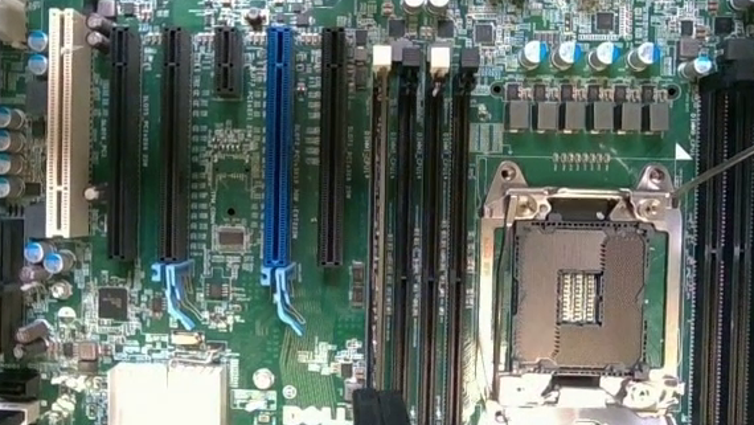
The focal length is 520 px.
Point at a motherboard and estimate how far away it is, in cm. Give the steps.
Location: (312, 166)
Endpoints: (0, 201), (741, 201)
Apparent size = 741 - 0 = 741 px
True size ≈ 28.8 cm
Distance from the camera = focal length · true size / apparent size = 520 · 28.8 / 741 = 20.2 cm
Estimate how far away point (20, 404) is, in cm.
20.5
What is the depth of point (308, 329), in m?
0.206
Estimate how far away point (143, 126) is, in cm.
20.7
